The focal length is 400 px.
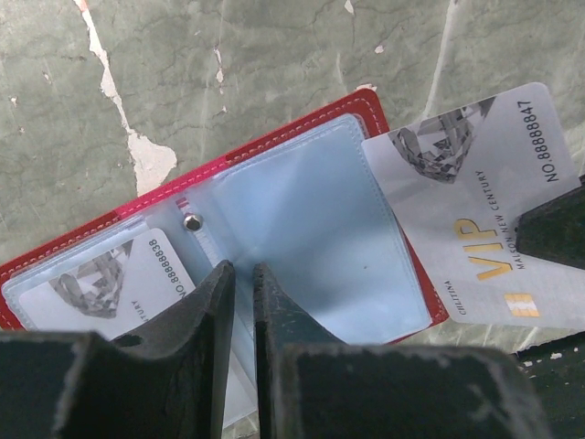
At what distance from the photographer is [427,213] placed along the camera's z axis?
13.8 centimetres

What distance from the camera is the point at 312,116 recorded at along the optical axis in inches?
5.55

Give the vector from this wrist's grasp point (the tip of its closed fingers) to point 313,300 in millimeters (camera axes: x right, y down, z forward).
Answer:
(27, 13, 8)

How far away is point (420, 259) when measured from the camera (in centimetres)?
15.3

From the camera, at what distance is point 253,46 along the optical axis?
0.132m

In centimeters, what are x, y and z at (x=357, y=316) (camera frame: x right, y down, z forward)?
(2.6, 3.9, 16.2)

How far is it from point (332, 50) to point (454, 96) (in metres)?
0.050

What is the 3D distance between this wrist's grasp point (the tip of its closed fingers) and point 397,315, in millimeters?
67

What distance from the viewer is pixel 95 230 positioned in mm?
136

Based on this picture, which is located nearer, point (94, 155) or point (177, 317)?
point (177, 317)

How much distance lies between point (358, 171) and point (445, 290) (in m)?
0.057

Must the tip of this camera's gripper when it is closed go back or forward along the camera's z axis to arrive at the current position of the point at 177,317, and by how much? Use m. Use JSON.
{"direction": "back", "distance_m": 0.060}

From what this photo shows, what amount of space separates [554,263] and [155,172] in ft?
0.430

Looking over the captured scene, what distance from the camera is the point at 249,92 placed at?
0.136m

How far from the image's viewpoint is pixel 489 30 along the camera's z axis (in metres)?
0.148

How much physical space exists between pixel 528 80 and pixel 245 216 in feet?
0.391

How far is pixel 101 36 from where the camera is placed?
0.121 metres

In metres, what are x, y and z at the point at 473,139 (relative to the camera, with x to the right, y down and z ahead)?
(0.050, -0.022, 0.114)

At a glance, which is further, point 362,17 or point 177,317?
point 362,17

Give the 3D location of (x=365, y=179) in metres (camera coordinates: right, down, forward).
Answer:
(0.026, -0.015, 0.147)

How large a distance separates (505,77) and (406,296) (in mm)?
91

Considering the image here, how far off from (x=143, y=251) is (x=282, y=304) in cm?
6.3

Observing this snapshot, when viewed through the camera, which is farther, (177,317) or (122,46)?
(122,46)

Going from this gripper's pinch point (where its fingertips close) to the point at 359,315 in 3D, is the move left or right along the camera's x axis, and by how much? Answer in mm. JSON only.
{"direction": "right", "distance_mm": 46}

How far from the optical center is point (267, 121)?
0.140m
